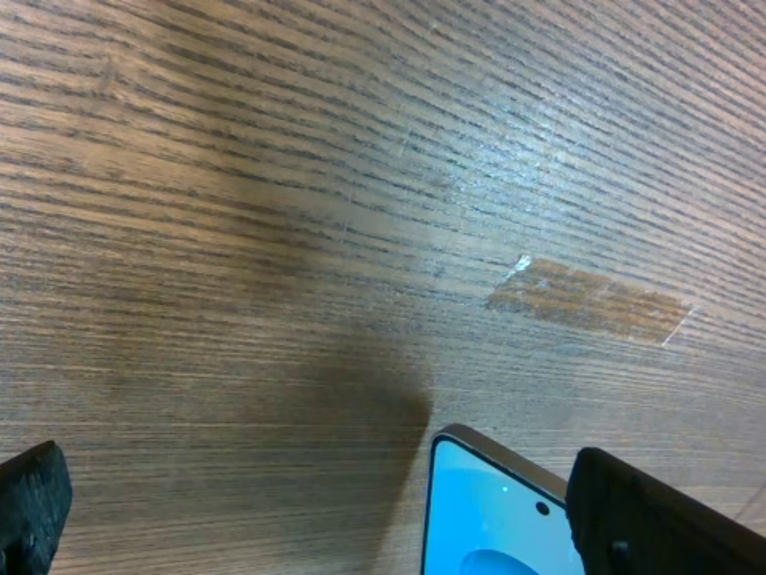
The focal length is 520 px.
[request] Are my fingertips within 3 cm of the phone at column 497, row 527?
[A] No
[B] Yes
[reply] [A] No
